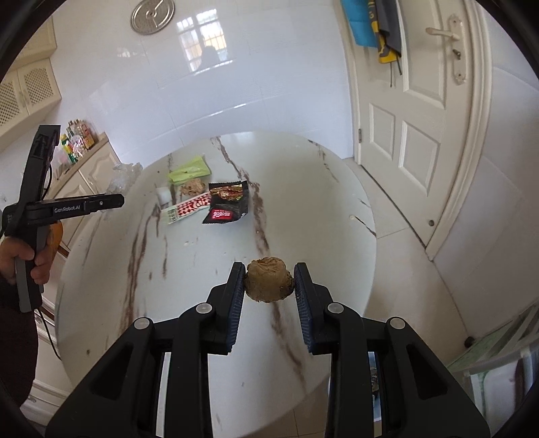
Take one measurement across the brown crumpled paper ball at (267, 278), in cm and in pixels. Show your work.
Physical span: about 2.5 cm
Edges: (262, 258), (273, 302)
Span in the image = sqrt((273 - 262)^2 + (302 - 258)^2) = 45 px
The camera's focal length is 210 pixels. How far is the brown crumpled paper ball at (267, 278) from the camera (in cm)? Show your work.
Depth = focal length * physical span / span in the image = 210 * 2.5 / 45 = 11.7 cm
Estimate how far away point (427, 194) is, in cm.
74.1
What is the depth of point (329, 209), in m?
0.209
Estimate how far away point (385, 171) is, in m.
1.087
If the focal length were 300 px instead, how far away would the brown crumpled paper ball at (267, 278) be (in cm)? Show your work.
Depth = focal length * physical span / span in the image = 300 * 2.5 / 45 = 16.7 cm
